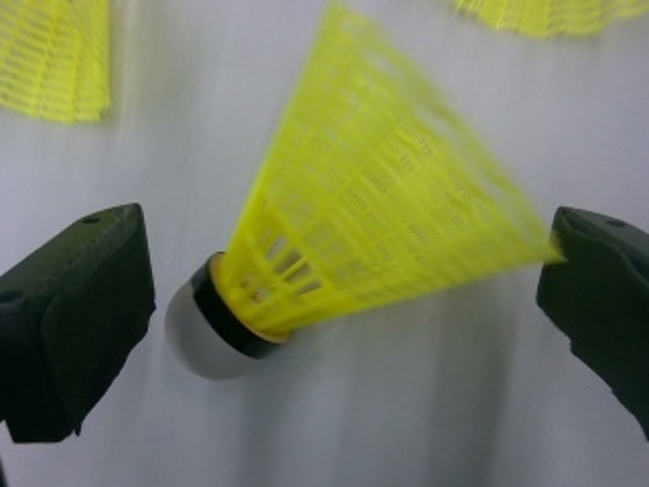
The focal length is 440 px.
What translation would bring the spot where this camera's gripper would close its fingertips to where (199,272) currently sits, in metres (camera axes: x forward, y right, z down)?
(-0.018, -0.035, 0.004)

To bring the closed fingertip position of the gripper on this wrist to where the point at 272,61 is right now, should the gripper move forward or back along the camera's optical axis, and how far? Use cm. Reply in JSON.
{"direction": "forward", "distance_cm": 1.8}

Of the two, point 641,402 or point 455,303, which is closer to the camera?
point 641,402

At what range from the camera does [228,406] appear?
11.9 centimetres

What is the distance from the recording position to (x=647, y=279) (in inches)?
2.75

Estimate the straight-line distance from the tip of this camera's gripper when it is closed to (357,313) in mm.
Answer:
20

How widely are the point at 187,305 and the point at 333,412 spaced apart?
51mm

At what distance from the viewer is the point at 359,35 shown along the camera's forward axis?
0.13 meters

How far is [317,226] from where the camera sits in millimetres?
88

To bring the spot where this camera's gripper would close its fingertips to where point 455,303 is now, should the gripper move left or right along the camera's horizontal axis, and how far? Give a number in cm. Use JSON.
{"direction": "right", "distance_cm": 2.7}

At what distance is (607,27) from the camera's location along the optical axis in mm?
126

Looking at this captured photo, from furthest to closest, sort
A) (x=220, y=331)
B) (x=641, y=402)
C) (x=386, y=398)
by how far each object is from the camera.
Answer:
1. (x=386, y=398)
2. (x=220, y=331)
3. (x=641, y=402)

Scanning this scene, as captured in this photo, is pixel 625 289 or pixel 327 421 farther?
pixel 327 421

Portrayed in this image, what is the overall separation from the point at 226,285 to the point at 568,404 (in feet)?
0.31

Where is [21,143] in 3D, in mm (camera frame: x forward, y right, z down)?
(131, -92, -30)

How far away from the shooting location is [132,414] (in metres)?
0.12

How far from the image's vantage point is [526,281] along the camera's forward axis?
0.12 m

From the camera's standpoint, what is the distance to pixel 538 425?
11.5cm

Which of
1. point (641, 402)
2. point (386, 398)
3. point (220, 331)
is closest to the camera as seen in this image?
point (641, 402)

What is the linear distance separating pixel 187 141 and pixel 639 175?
0.13m

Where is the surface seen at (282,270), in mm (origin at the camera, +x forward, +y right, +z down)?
(91, -9, 6)

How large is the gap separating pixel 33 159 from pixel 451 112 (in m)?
0.12

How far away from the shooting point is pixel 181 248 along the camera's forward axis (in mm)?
125

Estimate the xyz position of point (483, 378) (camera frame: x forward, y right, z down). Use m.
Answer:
(0.117, 0.042, 0.036)

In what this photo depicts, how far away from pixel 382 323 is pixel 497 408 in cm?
3.7

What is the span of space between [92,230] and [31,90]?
7.7 centimetres
